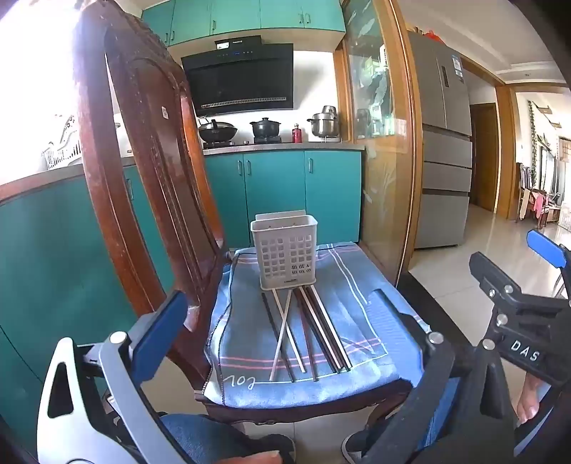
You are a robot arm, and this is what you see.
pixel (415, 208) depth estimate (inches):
44.1
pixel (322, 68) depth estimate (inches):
66.3
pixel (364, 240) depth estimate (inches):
62.6
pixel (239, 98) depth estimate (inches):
65.4
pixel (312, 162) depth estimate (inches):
57.9
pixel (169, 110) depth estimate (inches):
13.5
